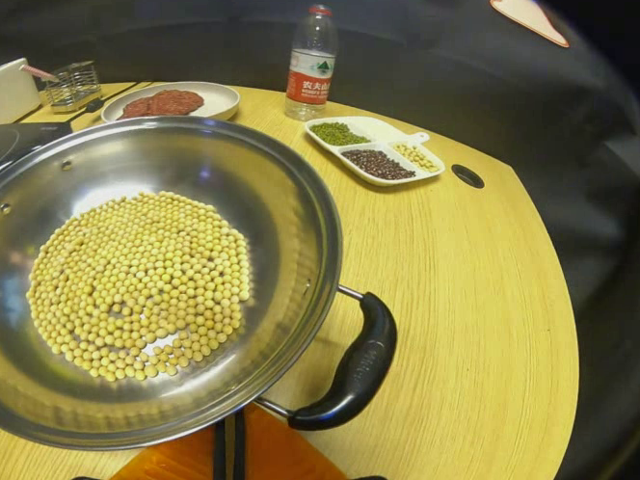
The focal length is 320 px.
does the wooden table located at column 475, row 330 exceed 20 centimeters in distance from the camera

Yes.

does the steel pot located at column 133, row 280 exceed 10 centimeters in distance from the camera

Yes.

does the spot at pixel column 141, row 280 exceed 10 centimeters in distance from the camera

Yes.

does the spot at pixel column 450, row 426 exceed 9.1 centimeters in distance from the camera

Yes.

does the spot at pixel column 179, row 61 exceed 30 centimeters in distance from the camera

Yes.

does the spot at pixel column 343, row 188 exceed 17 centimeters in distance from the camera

Yes.

